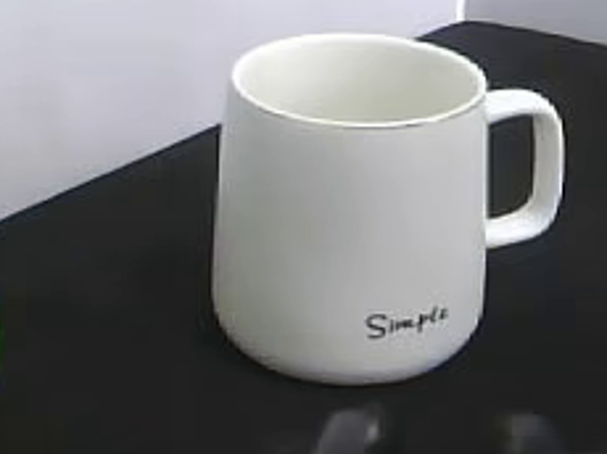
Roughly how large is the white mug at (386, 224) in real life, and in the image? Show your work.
Actual span: about 12.2 cm
Endpoints: (375, 384), (400, 37)
Span in the image = sqrt((400 - 375)^2 + (384 - 37)^2) = 348 px
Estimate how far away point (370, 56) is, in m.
0.452
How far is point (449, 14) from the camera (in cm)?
78.0
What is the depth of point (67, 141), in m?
0.525
